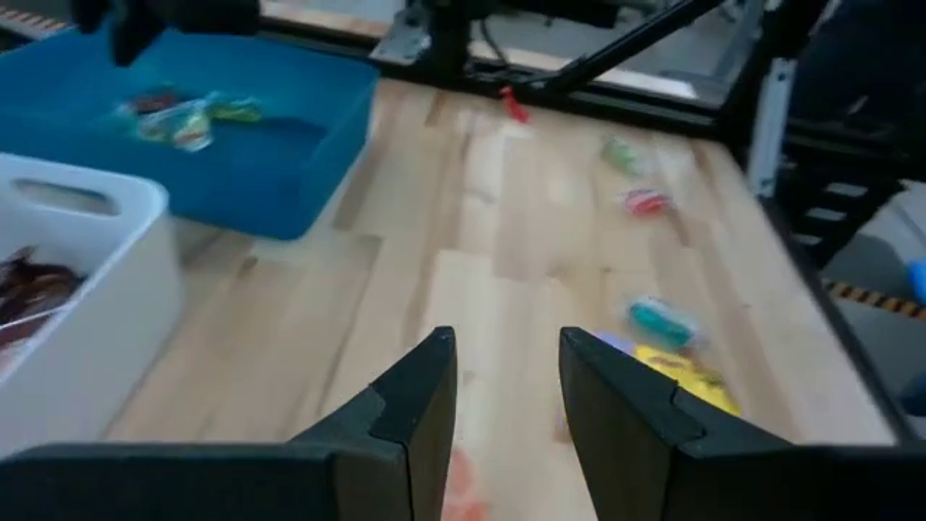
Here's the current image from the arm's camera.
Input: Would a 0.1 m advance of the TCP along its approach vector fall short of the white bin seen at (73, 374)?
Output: Nope
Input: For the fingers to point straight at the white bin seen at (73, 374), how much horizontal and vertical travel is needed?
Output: 0.180 m left, 0.057 m down
